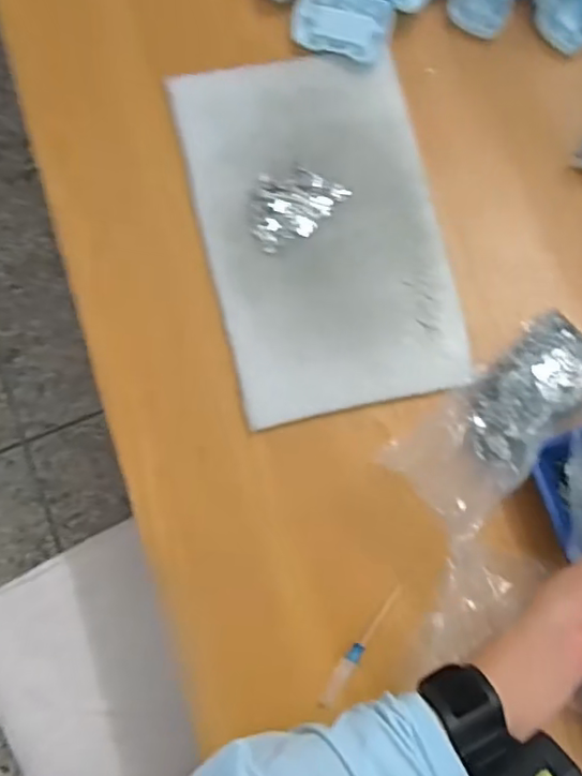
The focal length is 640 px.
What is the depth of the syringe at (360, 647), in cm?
51.8
